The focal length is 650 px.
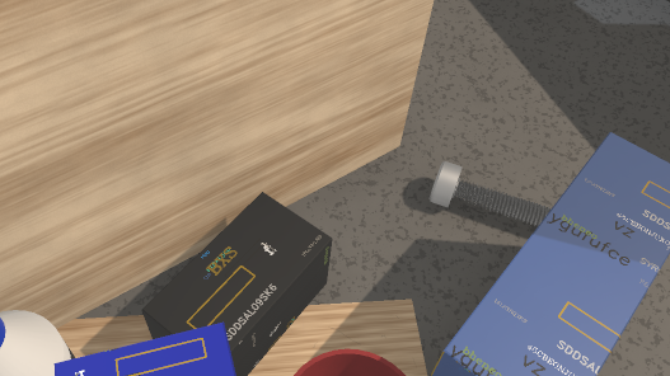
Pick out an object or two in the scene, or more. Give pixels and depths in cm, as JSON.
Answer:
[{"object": "box", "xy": [247, 282], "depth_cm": 44.6}, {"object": "bolt", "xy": [486, 200], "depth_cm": 56.5}]

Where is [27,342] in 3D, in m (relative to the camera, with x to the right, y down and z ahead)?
(-0.165, 0.083, 0.337)

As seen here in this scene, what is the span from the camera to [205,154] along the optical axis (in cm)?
44.9

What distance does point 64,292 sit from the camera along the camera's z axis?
0.462 metres

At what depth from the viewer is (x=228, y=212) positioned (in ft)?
1.710

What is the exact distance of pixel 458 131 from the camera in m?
0.640

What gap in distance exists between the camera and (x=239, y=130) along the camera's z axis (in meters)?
0.453

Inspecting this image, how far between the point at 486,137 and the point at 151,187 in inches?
13.41

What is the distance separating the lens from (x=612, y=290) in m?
0.373

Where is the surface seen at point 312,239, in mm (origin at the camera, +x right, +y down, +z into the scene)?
(-17, 37, 470)

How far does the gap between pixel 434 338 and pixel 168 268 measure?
8.67 inches

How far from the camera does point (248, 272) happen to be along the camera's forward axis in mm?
451

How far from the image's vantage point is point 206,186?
47.7cm
